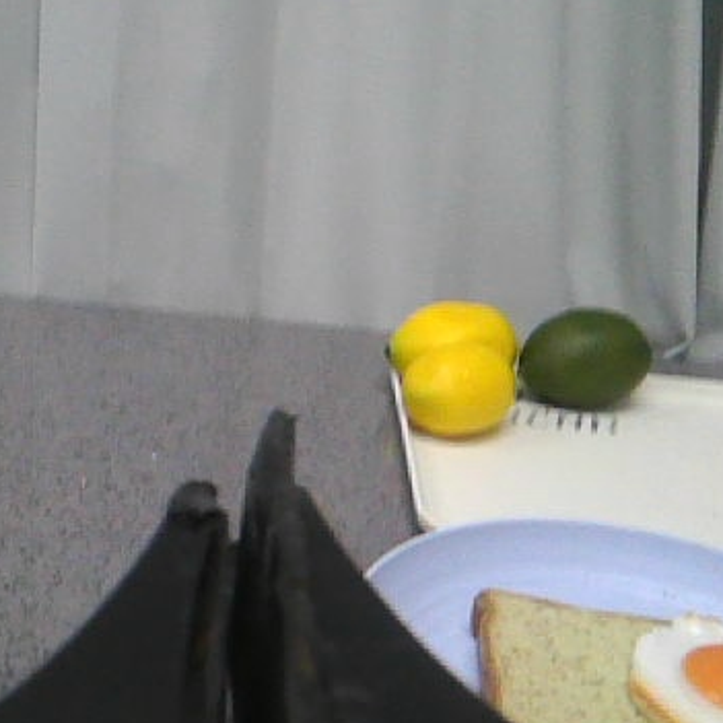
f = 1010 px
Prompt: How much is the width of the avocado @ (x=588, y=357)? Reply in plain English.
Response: Best guess: 0.081 m.

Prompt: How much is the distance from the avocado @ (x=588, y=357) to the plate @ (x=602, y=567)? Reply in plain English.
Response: Best guess: 0.221 m.

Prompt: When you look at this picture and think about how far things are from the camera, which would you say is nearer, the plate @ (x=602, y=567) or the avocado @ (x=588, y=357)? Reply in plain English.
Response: The plate is the nearer one.

